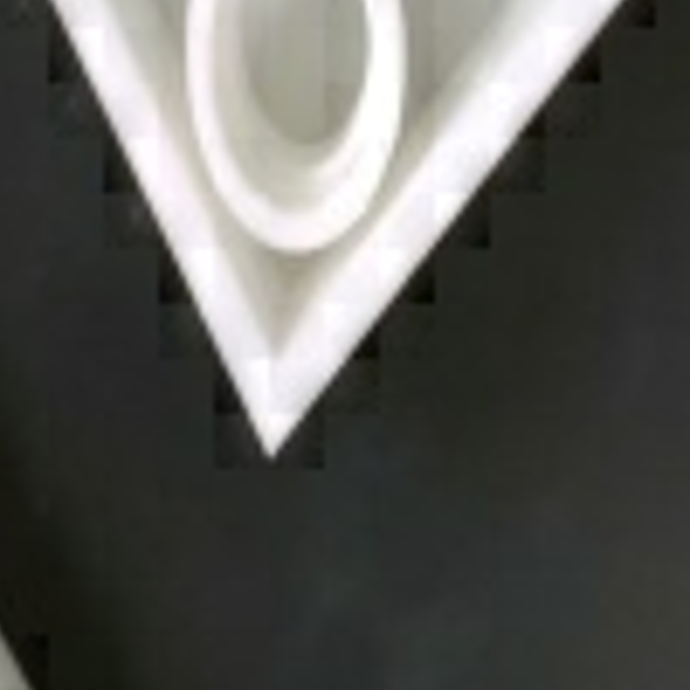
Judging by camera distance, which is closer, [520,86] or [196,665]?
[520,86]

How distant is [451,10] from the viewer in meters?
0.19

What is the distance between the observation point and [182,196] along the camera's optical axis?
0.17 meters

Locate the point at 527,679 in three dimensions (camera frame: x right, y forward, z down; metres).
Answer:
(0.035, 0.208, 0.036)

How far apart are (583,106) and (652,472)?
4.1cm

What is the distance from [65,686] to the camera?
0.687 feet

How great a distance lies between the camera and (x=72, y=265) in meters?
0.20

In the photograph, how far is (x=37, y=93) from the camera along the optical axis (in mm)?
193

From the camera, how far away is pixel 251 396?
16.9 cm

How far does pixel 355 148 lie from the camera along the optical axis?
0.565 ft

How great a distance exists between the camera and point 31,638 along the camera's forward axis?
0.21 metres

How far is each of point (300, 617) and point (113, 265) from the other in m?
0.05

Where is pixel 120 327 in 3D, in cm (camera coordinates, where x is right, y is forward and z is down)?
(-4.1, 19.9, -0.2)

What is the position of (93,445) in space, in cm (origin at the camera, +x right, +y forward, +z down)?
(-4.6, 20.2, 1.0)

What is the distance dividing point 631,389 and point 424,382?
0.04 m

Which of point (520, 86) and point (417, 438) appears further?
point (417, 438)

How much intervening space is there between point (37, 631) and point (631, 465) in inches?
4.45

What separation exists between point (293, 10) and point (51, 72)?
0.04 m

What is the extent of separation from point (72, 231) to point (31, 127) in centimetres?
1.2

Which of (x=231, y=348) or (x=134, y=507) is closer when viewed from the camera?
(x=231, y=348)

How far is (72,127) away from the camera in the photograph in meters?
0.19
